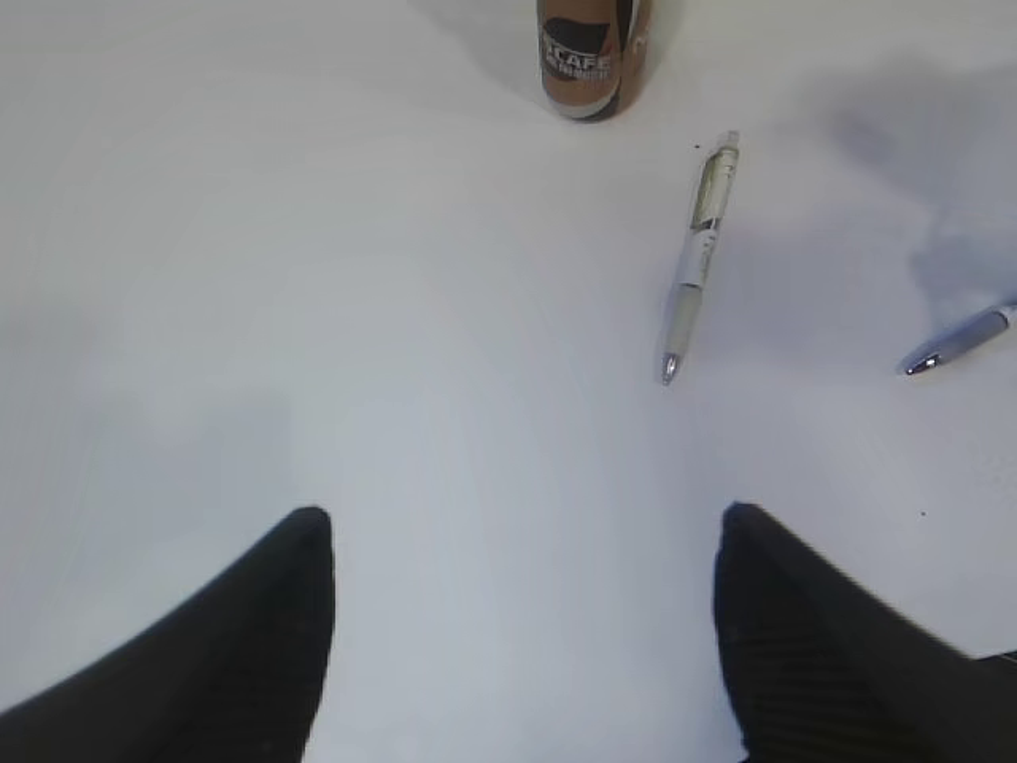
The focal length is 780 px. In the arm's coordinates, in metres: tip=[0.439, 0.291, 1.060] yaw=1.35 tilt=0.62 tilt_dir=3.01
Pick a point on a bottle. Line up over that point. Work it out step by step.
Bottle: at (591, 38)
Where the gripper would land: (552, 560)
Offset right in the picture ≈ 0.022 m
Offset up in the picture ≈ 0.242 m
Picture right, in the arm's axes = (cos(yaw), sin(yaw)) = (cos(1.35), sin(1.35)) = (0.219, 0.976)
Picture up, in the arm's axes = (-sin(yaw), cos(yaw)) = (-0.976, 0.219)
Move = offset right * picture right + offset up * picture up = 0.022 * (0.219, 0.976) + 0.242 * (-0.976, 0.219) = (-0.231, 0.074) m
New position = tip + move = (0.439, 0.291) + (-0.231, 0.074) = (0.208, 0.365) m
Length of the move = sqrt((-0.231)^2 + 0.074^2) = 0.243 m
Lined up to begin with (within 0.02 m)? 0.243 >= 0.02, so no
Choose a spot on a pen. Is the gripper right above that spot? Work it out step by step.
Pen: at (719, 170)
Where the gripper would land: (552, 560)
Offset right in the picture ≈ 0.092 m
Offset up in the picture ≈ 0.205 m
Picture right, in the arm's axes = (cos(yaw), sin(yaw)) = (cos(1.35), sin(1.35)) = (0.219, 0.976)
Picture up, in the arm's axes = (-sin(yaw), cos(yaw)) = (-0.976, 0.219)
Move = offset right * picture right + offset up * picture up = 0.092 * (0.219, 0.976) + 0.205 * (-0.976, 0.219) = (-0.180, 0.135) m
New position = tip + move = (0.439, 0.291) + (-0.180, 0.135) = (0.259, 0.426) m
Length of the move = sqrt((-0.180)^2 + 0.135^2) = 0.225 m
Lined up (within 0.02 m)? 0.225 >= 0.02, so no
